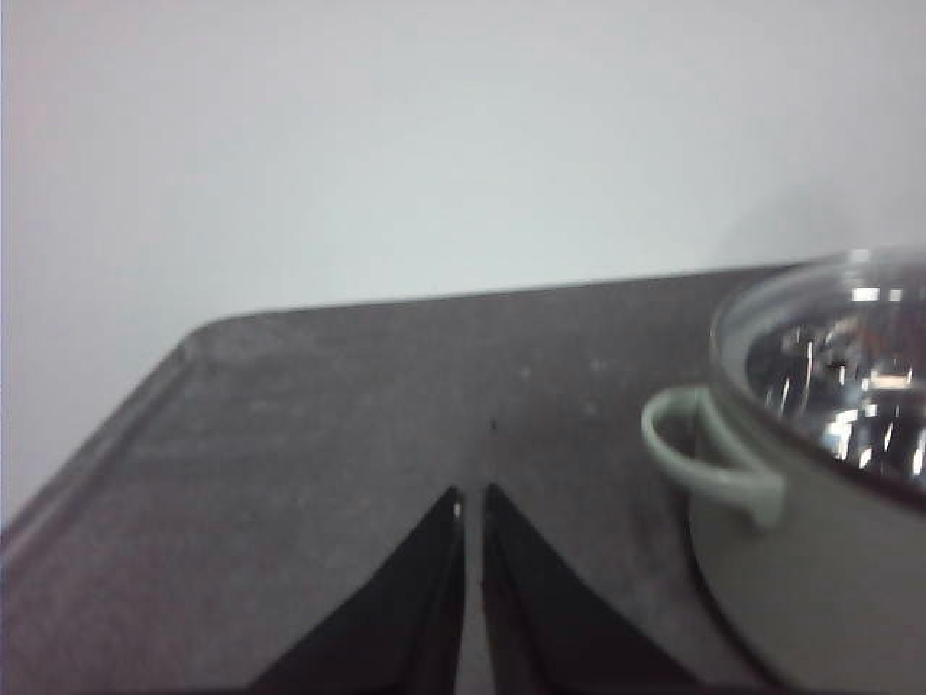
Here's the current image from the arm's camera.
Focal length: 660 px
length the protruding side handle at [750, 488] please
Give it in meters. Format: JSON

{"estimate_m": 0.075}

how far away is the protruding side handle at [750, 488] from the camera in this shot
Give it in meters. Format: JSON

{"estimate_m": 0.249}

